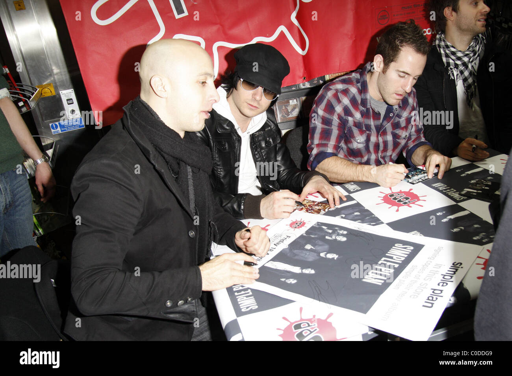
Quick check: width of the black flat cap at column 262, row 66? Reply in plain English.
The real-world width of the black flat cap at column 262, row 66 is close to 0.22 m.
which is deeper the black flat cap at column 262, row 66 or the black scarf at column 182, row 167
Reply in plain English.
Between the black flat cap at column 262, row 66 and the black scarf at column 182, row 167, the more distant from the lens is the black flat cap.
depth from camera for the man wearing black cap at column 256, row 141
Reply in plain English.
The camera sees the man wearing black cap at column 256, row 141 at a depth of 1.89 m.
